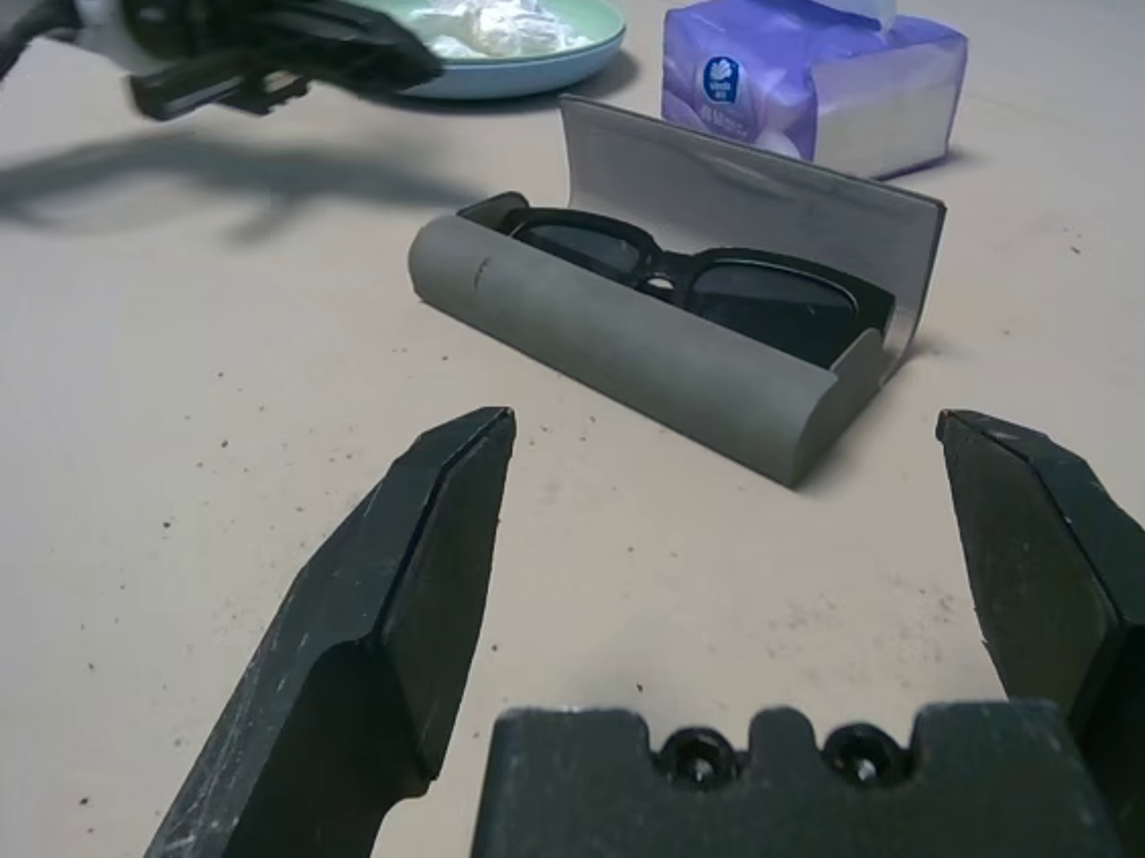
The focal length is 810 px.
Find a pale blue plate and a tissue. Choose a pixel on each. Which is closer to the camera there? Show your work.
Pale blue plate: pixel (544, 74), depth ≈ 44.3 cm
Tissue: pixel (802, 64), depth ≈ 35.1 cm
Compare the depths: 35.1 < 44.3
Answer: tissue
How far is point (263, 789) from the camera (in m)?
0.064
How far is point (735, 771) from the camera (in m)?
0.060
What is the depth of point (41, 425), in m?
0.214
